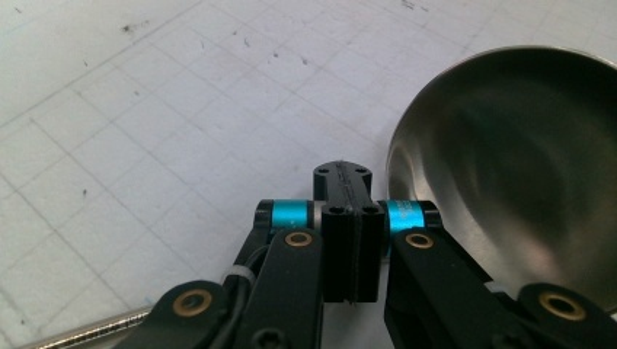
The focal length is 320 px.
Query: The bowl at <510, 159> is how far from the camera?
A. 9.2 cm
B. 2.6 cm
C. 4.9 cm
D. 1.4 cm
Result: A
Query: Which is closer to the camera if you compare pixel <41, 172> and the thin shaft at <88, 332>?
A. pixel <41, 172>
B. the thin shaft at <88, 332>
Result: B
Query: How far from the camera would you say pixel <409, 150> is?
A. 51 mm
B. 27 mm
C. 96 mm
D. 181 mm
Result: C
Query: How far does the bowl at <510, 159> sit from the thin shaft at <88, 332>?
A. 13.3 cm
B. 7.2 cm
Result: A
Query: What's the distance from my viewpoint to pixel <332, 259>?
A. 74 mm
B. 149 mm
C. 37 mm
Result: A
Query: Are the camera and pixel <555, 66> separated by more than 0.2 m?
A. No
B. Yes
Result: A
